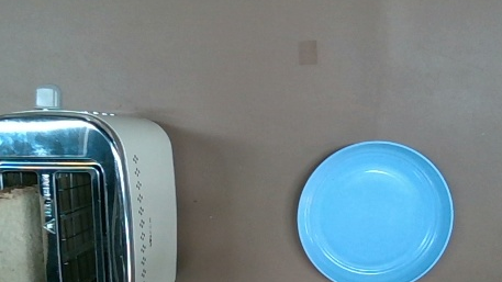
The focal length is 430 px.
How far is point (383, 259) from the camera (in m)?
0.566
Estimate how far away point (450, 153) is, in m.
0.550
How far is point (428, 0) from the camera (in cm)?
52.4
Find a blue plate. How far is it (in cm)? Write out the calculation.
Position in the image: (374, 216)
Opposite edges: (297, 216), (454, 216)
Size in the image = 454 − 297 = 157 px
Actual size ≈ 20.0 cm
Distance = focal length × actual size ÷ size in the image = 430 × 20.0 ÷ 157 = 54.8 cm
